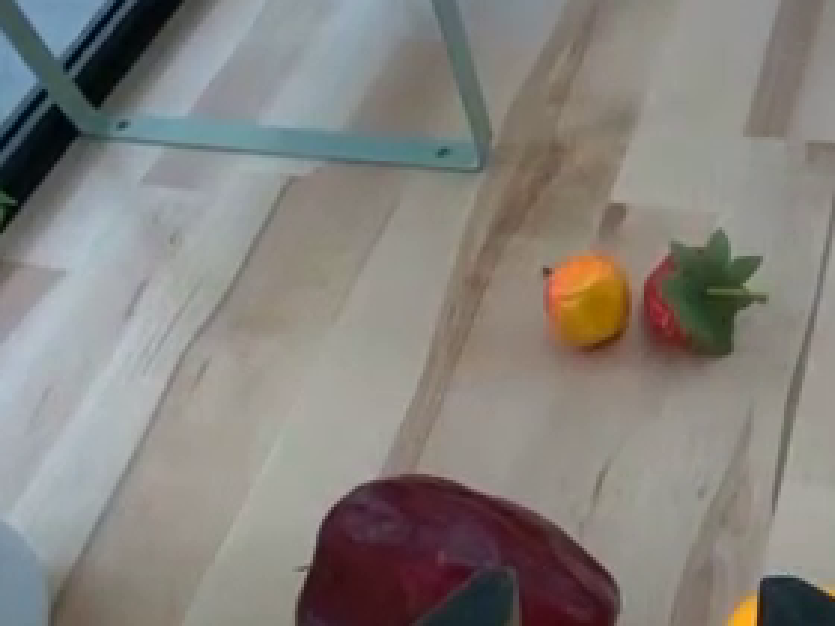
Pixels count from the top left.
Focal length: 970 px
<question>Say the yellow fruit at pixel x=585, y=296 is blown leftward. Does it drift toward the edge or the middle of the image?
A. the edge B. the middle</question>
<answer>B. the middle</answer>
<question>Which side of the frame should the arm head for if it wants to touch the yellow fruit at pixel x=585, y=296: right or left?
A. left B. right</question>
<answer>B. right</answer>
